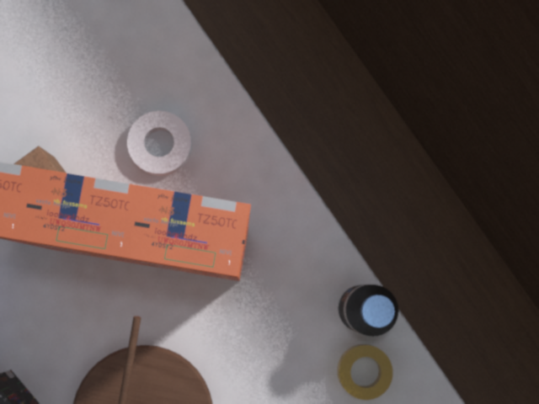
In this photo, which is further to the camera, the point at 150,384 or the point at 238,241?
the point at 150,384

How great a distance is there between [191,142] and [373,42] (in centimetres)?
78.2

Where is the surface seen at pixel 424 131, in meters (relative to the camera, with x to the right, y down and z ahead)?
(0.299, -0.136, 1.709)

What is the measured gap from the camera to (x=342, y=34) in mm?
1800

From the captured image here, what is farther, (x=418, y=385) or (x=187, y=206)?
(x=418, y=385)

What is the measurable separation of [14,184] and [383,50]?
107.7 centimetres

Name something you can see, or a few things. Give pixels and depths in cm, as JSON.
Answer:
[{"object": "box", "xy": [123, 221], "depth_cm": 66.0}]

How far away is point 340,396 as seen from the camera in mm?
939

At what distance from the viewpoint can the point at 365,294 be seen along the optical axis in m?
0.85

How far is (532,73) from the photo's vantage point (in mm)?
1130

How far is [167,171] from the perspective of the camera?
0.94 m

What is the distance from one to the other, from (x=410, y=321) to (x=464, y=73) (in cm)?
59.5

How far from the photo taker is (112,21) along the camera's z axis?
3.187 ft

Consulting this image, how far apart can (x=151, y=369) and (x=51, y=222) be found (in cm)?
31.0

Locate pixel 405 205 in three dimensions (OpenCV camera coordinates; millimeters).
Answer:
(273, 8, 1771)

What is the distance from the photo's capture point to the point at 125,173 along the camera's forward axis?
0.95m

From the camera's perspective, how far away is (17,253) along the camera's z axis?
0.94 meters

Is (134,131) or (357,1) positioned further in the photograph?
(357,1)
